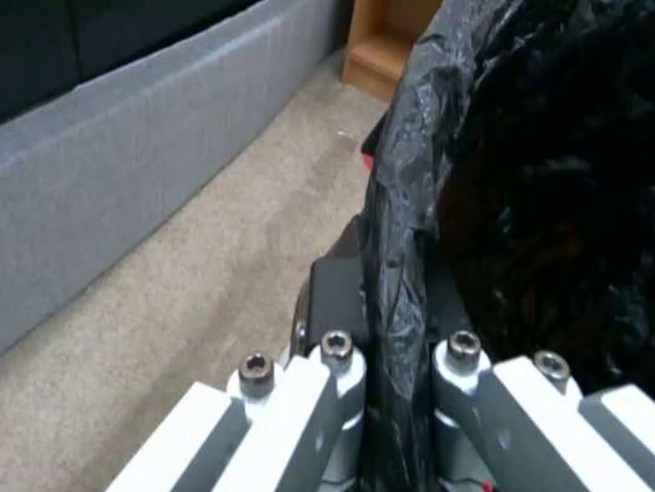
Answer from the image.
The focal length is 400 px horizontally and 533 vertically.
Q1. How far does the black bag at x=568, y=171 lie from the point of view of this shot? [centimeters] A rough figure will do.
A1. 19

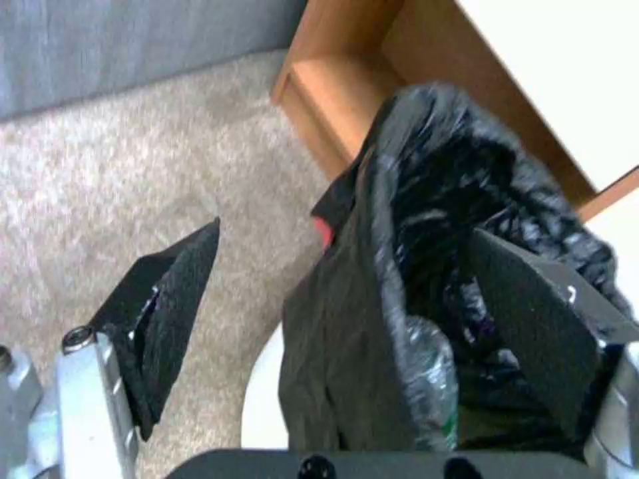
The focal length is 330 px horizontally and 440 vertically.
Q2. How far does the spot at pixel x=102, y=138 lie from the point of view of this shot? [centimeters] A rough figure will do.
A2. 38

